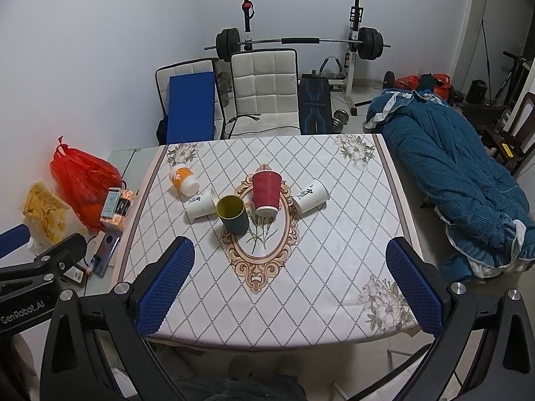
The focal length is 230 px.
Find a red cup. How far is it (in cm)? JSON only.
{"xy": [265, 182], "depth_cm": 64.4}
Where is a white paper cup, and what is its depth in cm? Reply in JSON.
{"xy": [315, 194], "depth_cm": 63.3}
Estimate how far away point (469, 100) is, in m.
2.432
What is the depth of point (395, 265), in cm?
9.7
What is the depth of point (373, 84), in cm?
257.5
